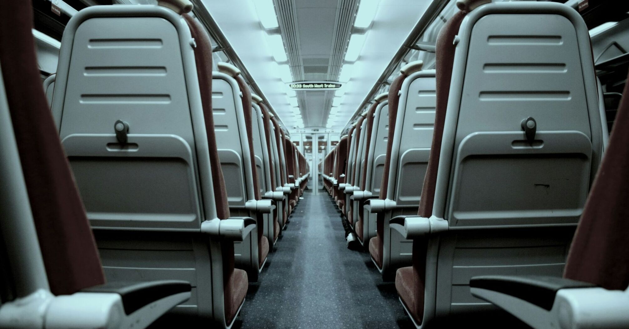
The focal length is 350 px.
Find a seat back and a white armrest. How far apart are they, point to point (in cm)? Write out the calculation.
Seat back: at (148, 148), depth ≈ 106.5 cm
White armrest: at (417, 226), depth ≈ 108.9 cm
Offset in the image plane ≈ 86.9 cm
Depth offset = 108.9 − 106.5 = 2.4 cm
Distance = √(offset in the image plane² + depth offset²) = √(86.9² + 2.4²) = 86.9 cm
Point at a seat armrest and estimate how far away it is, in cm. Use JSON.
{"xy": [528, 287], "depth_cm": 63.7}
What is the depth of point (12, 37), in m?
0.557
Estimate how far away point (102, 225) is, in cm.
112.0
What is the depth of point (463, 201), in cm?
110.5
